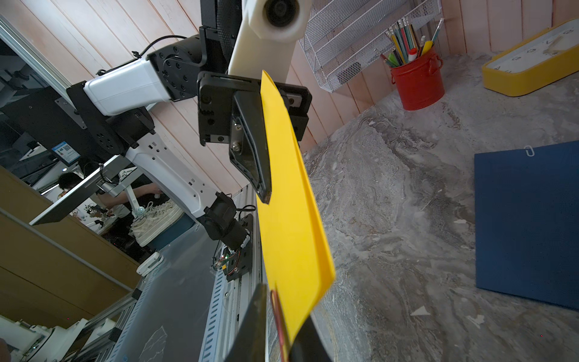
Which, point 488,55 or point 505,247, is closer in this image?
point 505,247

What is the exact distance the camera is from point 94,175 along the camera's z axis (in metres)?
0.790

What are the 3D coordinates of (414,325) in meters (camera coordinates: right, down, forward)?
(0.160, 0.161, 0.236)

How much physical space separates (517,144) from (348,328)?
0.364m

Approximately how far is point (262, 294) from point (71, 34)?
2.978 feet

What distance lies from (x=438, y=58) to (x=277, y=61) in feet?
1.688

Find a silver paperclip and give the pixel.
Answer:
(529, 151)

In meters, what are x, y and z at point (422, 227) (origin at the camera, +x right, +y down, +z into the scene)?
(0.221, 0.070, 0.307)

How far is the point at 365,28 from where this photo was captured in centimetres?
54.9

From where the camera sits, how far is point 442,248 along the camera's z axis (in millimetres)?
274

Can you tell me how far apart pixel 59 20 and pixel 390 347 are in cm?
103.5

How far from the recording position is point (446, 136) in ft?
1.321

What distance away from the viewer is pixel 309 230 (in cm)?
6.3

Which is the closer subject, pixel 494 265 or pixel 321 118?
pixel 494 265

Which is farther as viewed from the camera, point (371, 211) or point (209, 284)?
point (209, 284)

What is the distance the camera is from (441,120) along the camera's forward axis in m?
0.443

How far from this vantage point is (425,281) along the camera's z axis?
25.9 centimetres

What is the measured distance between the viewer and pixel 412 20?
509 mm
